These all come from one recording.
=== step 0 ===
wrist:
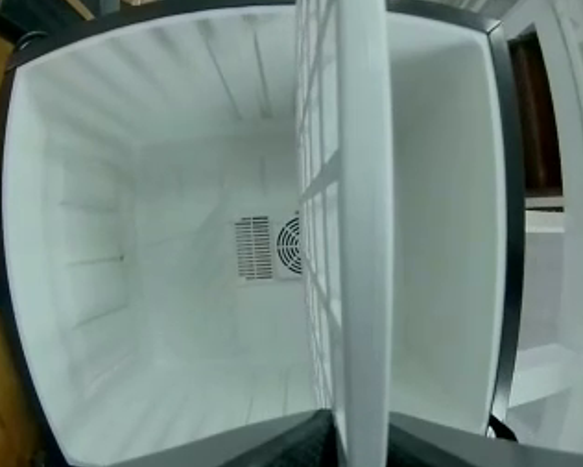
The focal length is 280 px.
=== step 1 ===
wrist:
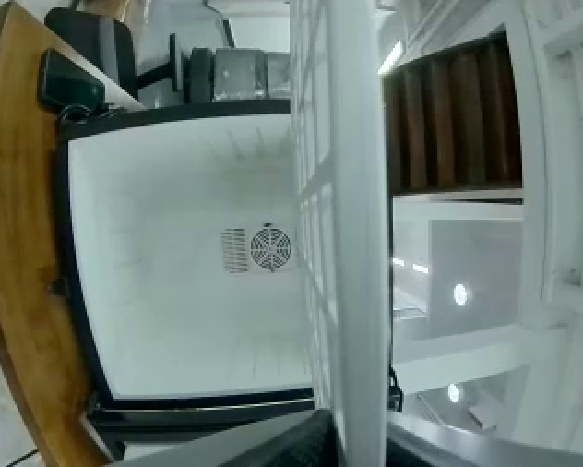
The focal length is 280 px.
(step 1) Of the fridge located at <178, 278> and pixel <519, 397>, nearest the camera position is the fridge located at <178, 278>.
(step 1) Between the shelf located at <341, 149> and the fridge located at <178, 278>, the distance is 54.7 centimeters.
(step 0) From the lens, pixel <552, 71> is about 118.8 centimeters away.
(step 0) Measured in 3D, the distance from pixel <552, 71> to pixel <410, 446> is 221.9 centimeters.
